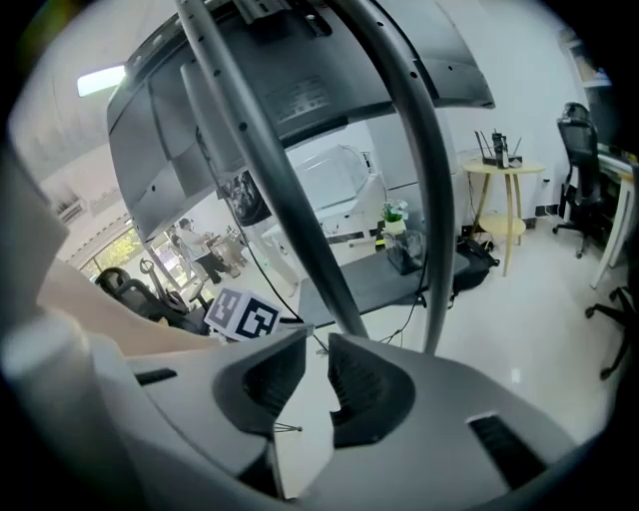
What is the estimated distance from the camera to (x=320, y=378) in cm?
73.6

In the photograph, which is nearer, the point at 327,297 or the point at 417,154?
the point at 417,154

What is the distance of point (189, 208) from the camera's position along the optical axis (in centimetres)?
29.2

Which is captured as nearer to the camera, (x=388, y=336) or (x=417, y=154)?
(x=417, y=154)

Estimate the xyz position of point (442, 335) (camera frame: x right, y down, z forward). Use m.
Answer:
(0.693, 0.462, 0.641)

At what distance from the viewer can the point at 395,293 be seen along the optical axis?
1.068ft

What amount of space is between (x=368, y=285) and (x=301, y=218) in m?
0.292

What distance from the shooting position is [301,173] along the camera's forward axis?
0.700 m

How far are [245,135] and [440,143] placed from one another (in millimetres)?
240

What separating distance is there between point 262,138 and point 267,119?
0.028 meters

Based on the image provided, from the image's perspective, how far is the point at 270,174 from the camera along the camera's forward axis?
152mm

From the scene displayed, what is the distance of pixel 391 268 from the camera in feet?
1.340

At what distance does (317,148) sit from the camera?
1.092m

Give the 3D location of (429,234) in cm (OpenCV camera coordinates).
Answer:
(18.4, -3.2, 21.6)

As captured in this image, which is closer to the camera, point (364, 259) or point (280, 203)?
point (280, 203)

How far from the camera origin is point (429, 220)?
0.204m

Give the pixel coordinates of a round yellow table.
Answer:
[506, 173]

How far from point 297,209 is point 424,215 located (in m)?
0.201
